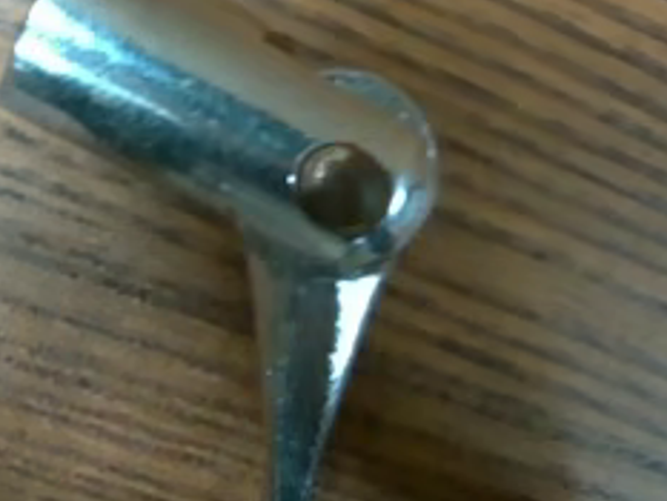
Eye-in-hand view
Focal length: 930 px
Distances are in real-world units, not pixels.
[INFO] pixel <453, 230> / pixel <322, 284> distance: 0.017 m
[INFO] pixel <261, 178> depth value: 0.072 m
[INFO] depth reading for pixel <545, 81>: 0.088 m
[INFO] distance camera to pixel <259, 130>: 0.070 m
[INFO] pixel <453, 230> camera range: 0.091 m
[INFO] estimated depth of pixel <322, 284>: 0.080 m
